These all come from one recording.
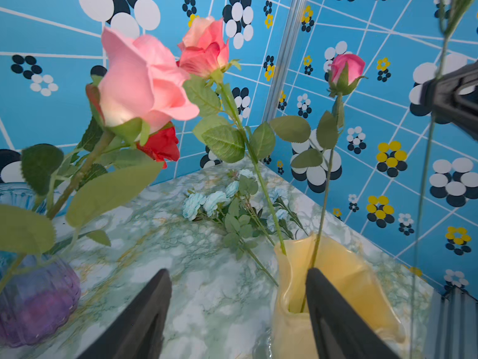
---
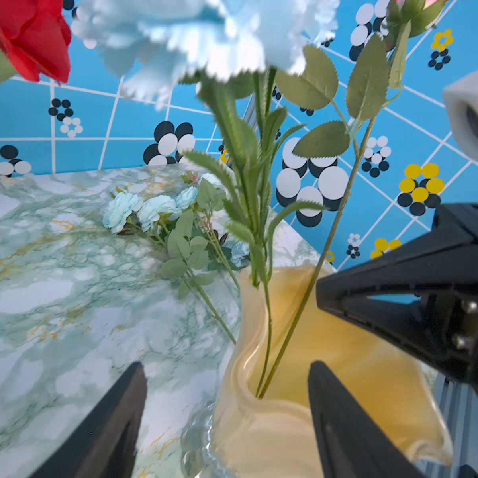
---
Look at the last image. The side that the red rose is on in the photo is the left.
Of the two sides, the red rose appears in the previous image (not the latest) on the left.
